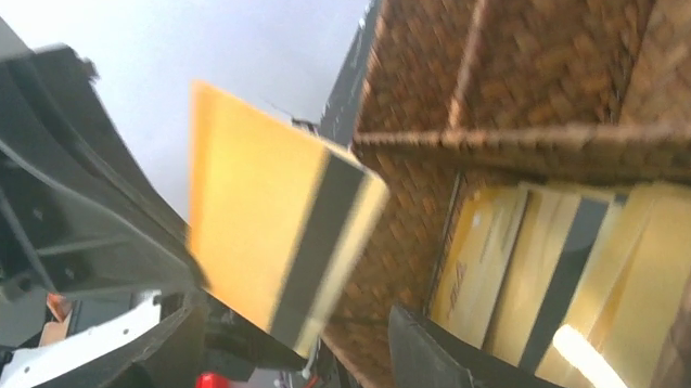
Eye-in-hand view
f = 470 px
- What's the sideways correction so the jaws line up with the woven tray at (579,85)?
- Right: 11.7 cm
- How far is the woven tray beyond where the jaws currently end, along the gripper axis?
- Approx. 8.3 cm
